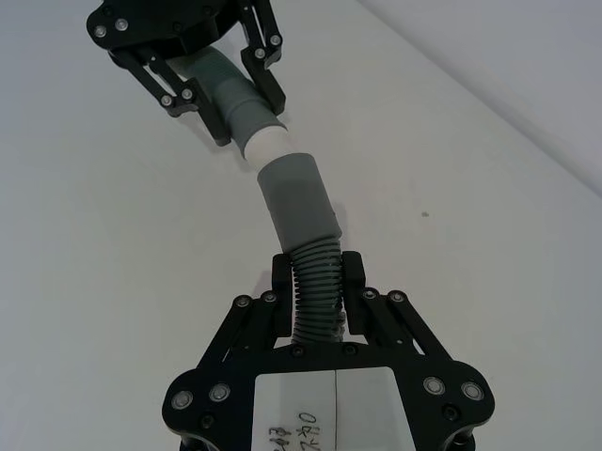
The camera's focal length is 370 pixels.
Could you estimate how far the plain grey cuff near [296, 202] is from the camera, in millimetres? 163 millimetres
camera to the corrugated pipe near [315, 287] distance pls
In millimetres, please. 157 millimetres
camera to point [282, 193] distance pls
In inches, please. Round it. 6 inches
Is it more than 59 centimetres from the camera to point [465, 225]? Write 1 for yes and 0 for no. 0
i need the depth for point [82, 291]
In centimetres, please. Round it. 23 centimetres
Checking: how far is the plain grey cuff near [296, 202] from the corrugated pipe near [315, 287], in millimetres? 38 millimetres
